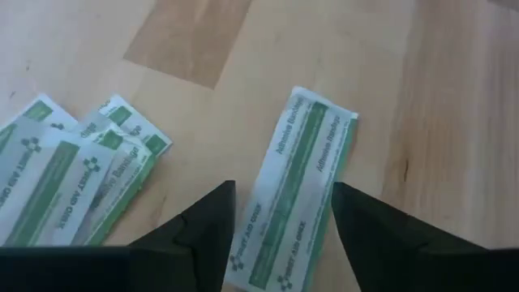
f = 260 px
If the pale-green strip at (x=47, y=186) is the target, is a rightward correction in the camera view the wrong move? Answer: Yes.
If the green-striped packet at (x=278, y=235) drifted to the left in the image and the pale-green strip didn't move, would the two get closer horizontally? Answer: Yes.
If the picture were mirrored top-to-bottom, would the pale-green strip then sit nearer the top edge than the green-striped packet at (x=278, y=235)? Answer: No.
